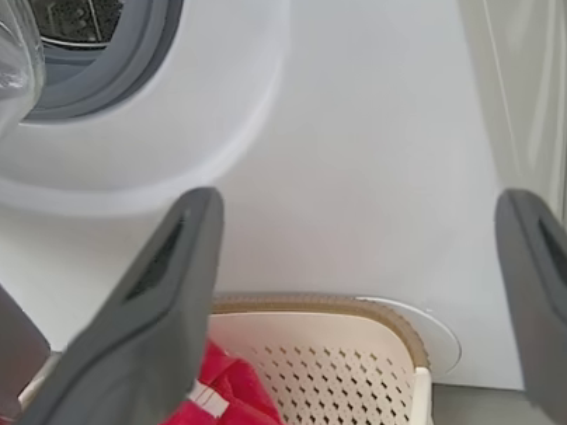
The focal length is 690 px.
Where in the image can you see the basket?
(406,422)

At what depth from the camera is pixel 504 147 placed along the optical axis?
366 millimetres

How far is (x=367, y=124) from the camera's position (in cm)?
37.0

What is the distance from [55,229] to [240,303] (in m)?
0.175

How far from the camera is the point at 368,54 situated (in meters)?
0.333

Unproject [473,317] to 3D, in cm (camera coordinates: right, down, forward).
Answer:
(12.7, 6.9, 46.6)

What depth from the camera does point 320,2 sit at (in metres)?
0.322

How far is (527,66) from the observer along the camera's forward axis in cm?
44.5

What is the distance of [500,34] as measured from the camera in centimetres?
36.6

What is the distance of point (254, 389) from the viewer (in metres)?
0.495

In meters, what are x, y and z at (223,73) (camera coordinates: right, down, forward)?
(-0.036, -0.084, 0.412)

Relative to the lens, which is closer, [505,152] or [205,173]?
[505,152]

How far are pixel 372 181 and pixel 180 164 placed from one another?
6.15 inches

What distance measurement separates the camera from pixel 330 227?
1.483ft

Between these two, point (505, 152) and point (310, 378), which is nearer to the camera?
point (505, 152)

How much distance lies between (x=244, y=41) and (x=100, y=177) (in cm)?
20.9

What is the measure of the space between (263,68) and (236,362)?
21.3 cm
